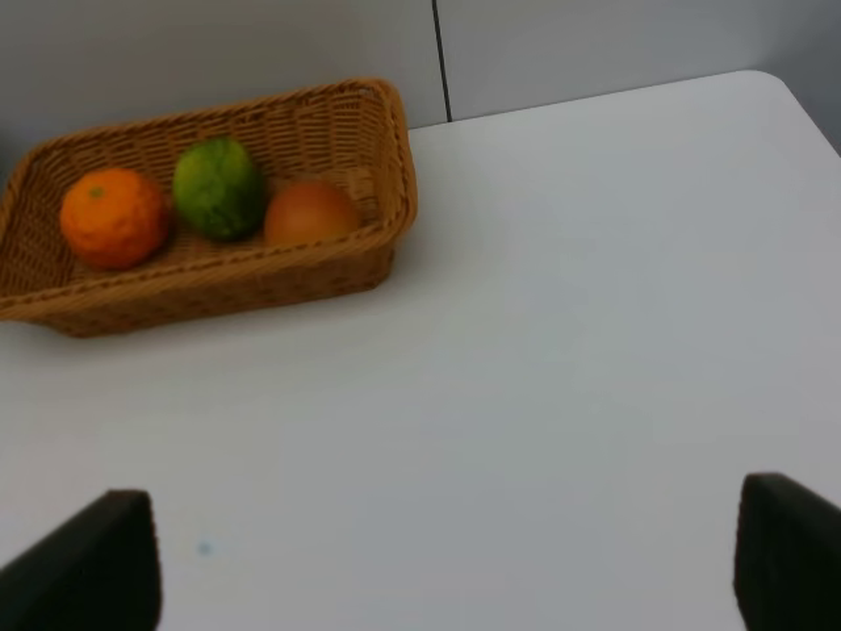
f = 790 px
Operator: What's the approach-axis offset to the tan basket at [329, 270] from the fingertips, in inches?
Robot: 15.4 in
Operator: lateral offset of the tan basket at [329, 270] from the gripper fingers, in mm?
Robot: left: 61 mm
